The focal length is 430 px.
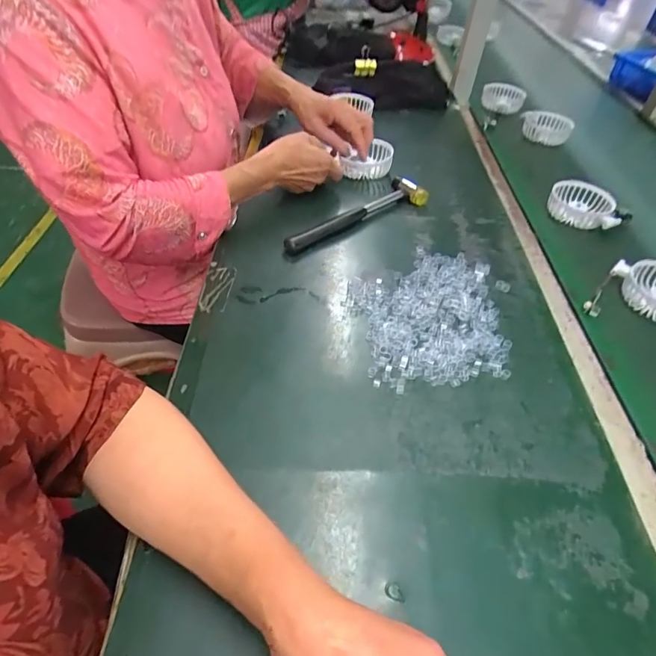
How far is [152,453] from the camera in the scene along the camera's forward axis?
1.029 feet

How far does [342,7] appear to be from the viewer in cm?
108.6

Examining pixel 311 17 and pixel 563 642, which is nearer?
pixel 563 642

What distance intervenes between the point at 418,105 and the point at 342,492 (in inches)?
29.99

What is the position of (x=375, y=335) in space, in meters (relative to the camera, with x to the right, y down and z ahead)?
(0.052, 0.008, 0.469)

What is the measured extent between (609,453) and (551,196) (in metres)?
0.411

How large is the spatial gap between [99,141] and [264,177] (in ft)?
0.626

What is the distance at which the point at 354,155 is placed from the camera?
654 mm

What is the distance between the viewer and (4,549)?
224 mm

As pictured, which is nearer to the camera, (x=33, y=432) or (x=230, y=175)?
(x=33, y=432)

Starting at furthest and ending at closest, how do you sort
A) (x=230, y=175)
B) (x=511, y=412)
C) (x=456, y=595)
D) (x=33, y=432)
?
(x=230, y=175), (x=511, y=412), (x=456, y=595), (x=33, y=432)

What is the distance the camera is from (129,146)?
484 millimetres

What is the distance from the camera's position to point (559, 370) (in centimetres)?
44.9

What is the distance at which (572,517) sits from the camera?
350mm

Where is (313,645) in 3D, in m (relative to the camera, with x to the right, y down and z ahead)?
(-0.008, 0.165, 0.224)

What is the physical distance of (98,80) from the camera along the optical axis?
0.434 meters

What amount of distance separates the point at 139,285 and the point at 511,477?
0.550 meters

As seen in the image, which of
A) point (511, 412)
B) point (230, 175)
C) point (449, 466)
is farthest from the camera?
point (230, 175)

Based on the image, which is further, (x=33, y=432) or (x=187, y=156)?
(x=187, y=156)

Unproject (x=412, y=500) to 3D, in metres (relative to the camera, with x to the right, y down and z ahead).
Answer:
(0.069, 0.142, 0.354)

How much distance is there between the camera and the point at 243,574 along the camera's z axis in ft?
0.824

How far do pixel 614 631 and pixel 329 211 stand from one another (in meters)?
0.509

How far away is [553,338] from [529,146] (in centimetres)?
49.1
